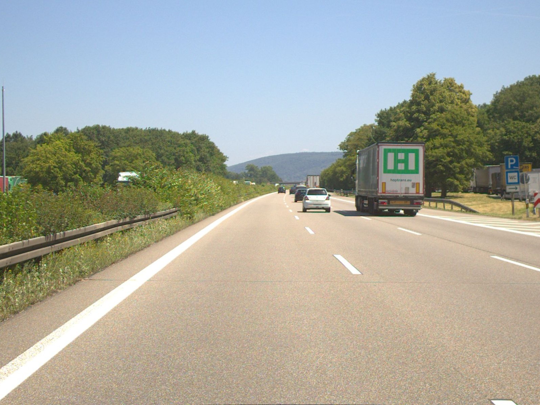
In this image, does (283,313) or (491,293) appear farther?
(491,293)

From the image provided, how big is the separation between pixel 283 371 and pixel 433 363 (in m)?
1.43

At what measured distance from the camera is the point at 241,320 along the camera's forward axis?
13173 millimetres

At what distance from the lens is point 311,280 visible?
61.9 ft

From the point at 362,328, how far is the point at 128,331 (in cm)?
250

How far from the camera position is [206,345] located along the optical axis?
36.4 ft

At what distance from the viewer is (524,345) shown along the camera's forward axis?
11427 mm

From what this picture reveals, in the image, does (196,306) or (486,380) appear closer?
(486,380)

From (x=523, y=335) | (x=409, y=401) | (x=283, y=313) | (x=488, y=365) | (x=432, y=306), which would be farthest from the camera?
(x=432, y=306)

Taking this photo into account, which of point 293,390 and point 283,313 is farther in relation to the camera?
point 283,313

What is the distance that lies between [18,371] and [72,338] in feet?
6.45

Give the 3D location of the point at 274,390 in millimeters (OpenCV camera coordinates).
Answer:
(36, 1411, 8715)

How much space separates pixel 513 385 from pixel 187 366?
271cm

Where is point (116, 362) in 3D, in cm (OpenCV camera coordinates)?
(-133, 137, 1000)

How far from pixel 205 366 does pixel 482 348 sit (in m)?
2.83

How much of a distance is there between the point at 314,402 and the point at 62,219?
1093cm

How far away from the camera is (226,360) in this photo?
397 inches

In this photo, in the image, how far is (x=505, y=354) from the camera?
1059 centimetres

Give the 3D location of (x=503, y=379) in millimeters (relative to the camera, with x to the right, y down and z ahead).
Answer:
(1867, 1409, 9220)

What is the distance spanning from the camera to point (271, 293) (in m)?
16.5

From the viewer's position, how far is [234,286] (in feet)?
57.5

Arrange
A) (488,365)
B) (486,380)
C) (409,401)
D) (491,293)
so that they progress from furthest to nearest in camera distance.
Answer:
(491,293) → (488,365) → (486,380) → (409,401)

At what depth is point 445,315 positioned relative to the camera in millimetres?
13878
